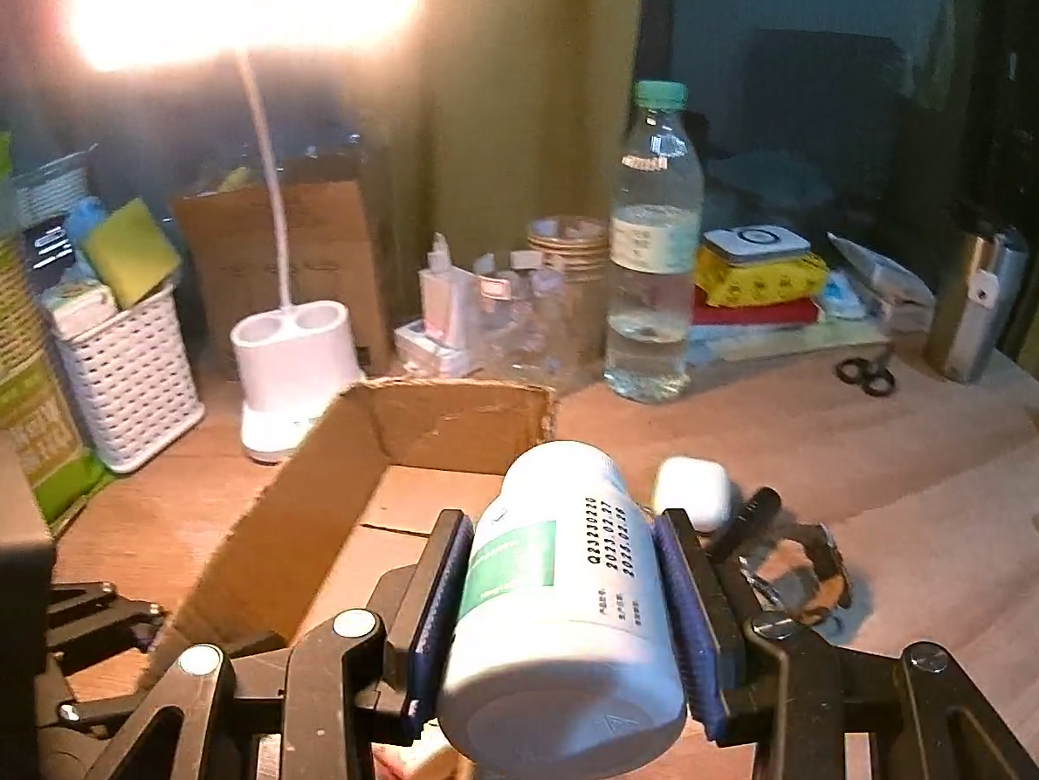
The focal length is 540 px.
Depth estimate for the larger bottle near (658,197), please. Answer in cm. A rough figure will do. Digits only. 33
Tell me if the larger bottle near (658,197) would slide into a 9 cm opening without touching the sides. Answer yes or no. Yes
